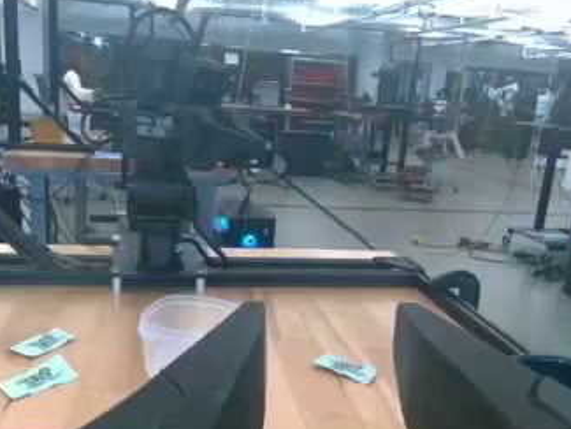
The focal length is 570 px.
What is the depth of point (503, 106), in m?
5.04
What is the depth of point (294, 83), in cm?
504.7
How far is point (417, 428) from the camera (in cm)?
9.3
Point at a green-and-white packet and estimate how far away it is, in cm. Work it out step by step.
Pixel: (53, 373)
Endpoints: (9, 394), (69, 365)
Apparent size = √((69 - 9)² + (394 - 365)²) = 67 px
Real size ≈ 5.8 cm
Depth = focal length · real size / apparent size = 570 · 5.8 / 67 = 49.3 cm
